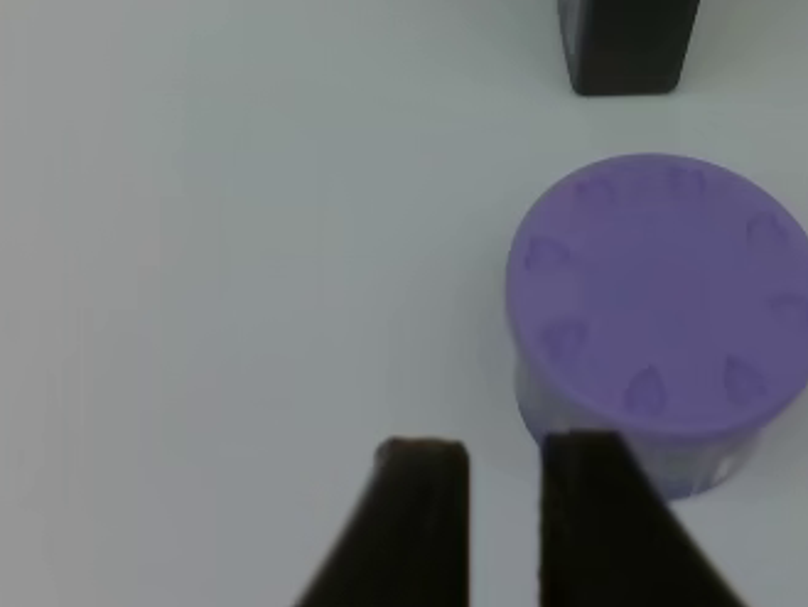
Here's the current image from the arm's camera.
Which side would I find the purple-lidded tub near (666, 296) on relative to my fingers, left or right?
A. right B. left
A
How far must the jaws travel forward to reach the level of the purple-lidded tub near (666, 296)?
A. 4 inches B. 8 inches
B
